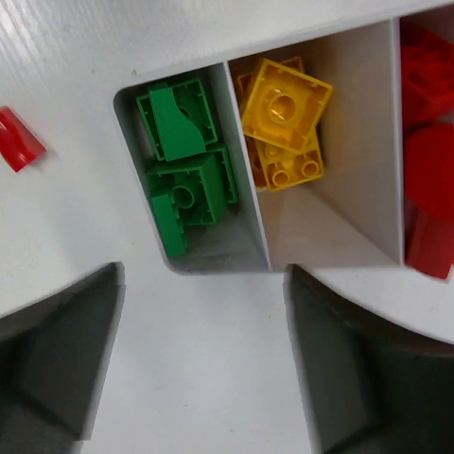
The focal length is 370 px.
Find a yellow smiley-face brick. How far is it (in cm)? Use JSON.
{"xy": [285, 101], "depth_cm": 16.1}
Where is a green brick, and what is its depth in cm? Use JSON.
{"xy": [194, 182], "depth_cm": 18.9}
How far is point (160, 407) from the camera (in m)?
0.33
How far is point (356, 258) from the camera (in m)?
0.16
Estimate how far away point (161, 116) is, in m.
0.16
